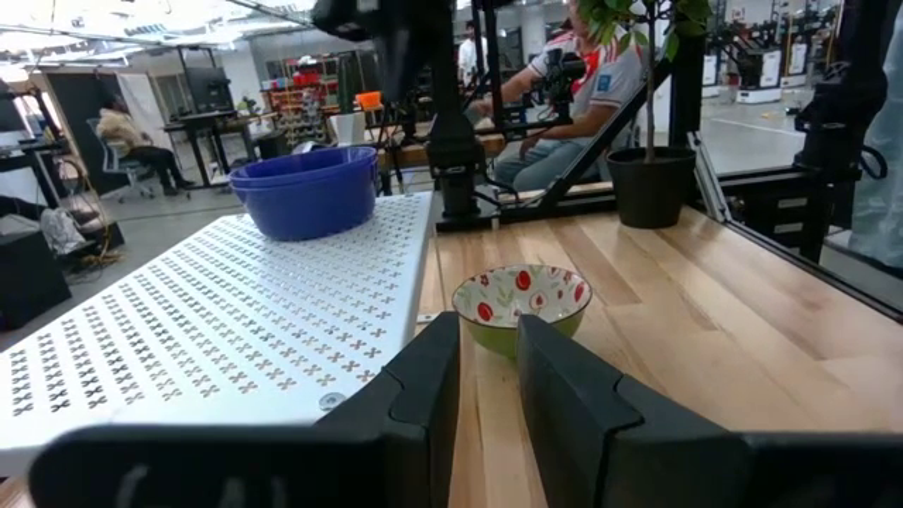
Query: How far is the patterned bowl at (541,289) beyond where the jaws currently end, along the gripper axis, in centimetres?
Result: 28.7
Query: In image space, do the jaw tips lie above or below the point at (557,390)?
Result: above
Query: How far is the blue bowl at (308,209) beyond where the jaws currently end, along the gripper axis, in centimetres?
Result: 26.8
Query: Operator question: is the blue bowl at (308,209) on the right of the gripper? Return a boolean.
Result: false
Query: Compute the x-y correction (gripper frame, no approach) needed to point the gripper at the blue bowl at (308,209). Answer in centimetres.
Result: left by 13.1; down by 3.5
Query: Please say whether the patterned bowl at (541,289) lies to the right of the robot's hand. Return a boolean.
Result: true
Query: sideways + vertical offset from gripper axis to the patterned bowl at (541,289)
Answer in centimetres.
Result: right by 6.7; down by 11.4
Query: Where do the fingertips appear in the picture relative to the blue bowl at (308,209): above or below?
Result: below
